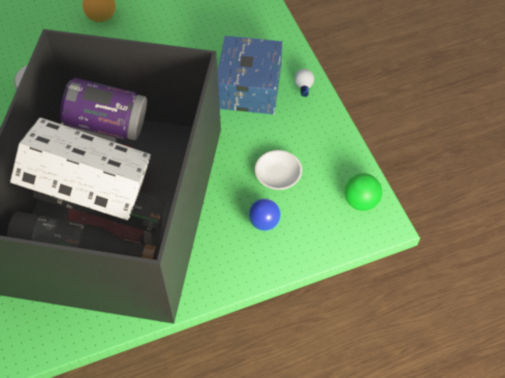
The range from the camera to the box at (249,74) is 1.41 meters.
The z-distance from the camera to the bowl at (278,169) is 1.39 meters.
Of the ball at (264,214) and the spot at (422,71), the camera is farther from the spot at (422,71).
